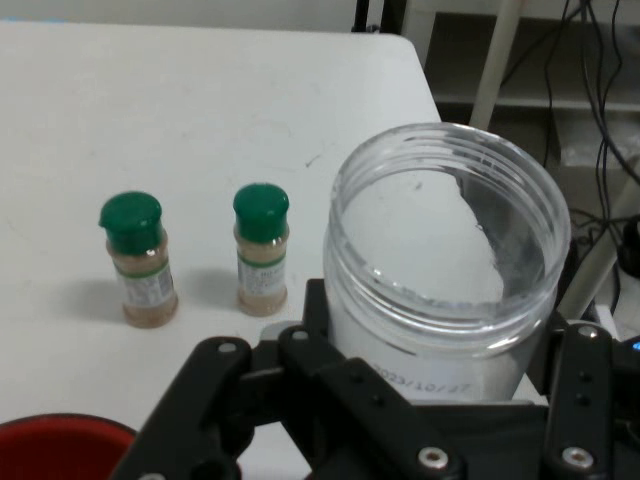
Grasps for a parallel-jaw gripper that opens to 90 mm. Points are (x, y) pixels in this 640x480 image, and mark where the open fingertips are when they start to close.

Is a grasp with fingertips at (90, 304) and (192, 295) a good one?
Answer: No

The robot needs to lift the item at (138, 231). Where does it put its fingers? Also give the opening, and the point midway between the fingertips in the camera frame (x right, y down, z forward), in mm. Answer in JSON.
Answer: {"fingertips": [[88, 253], [184, 234]], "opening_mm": 60, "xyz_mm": [-118, 3, 392]}

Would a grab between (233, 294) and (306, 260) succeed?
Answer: No

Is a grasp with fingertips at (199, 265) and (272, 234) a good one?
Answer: No

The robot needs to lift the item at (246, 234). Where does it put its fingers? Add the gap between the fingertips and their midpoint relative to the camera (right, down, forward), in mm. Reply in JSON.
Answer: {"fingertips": [[217, 232], [302, 232]], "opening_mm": 57, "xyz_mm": [-40, -4, 406]}

